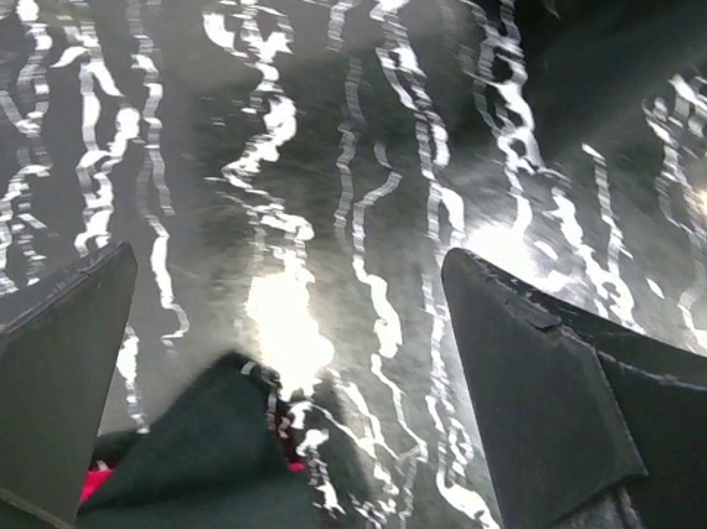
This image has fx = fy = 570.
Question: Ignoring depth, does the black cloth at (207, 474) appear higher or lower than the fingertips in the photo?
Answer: lower

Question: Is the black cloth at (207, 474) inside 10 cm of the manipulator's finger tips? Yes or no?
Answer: no

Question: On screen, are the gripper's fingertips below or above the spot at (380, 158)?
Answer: below

